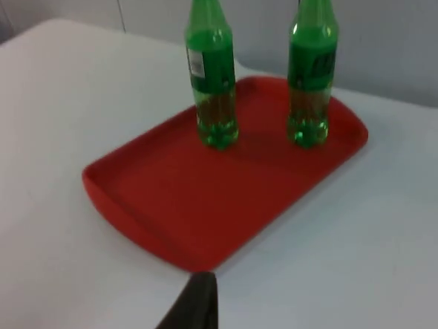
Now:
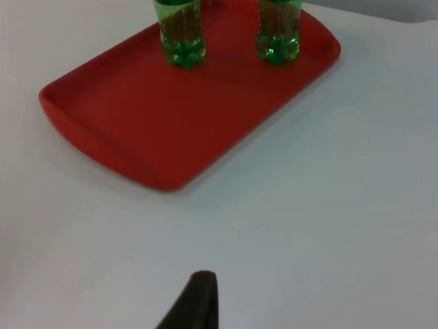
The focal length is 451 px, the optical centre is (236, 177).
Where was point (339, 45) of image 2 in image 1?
[367, 130]
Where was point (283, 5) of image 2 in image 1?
[313, 94]
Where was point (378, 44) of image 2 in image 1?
[406, 129]
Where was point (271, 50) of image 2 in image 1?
[300, 134]
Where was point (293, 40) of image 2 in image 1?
[322, 124]
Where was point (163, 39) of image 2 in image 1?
[199, 122]
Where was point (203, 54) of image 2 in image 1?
[236, 136]
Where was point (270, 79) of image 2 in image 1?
[300, 161]
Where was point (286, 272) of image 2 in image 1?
out of view
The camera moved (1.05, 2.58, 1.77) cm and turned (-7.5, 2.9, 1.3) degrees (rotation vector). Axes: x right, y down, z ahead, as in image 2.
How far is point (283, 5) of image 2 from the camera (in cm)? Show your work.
Match in image 1: (313, 94)
Lens distortion: small
With the camera's turn undone = (313, 94) rotated by (7.5, -2.9, -1.3) degrees = (289, 30)
Shift in y = 30 - 5 = 25 px
Pixels from centre = 30 - 177 = -147 px
Depth = (focal length · move down - pixels from centre · move ahead) / shift = (451 · 2.58 - (-147) · 1.77) / 25 = (1163.58 - (-260.19)) / 25 = 1423.77 / 25 = 57.0 cm
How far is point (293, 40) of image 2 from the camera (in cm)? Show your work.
Match in image 1: (322, 124)
Lens distortion: small
With the camera's turn undone = (322, 124) rotated by (7.5, -2.9, -1.3) degrees = (298, 62)
Shift in y = 62 - 40 = 22 px
Pixels from centre = 62 - 177 = -115 px
Depth = (focal length · move down - pixels from centre · move ahead) / shift = (451 · 2.58 - (-115) · 1.77) / 22 = (1163.58 - (-203.55)) / 22 = 1367.13 / 22 = 62.1 cm
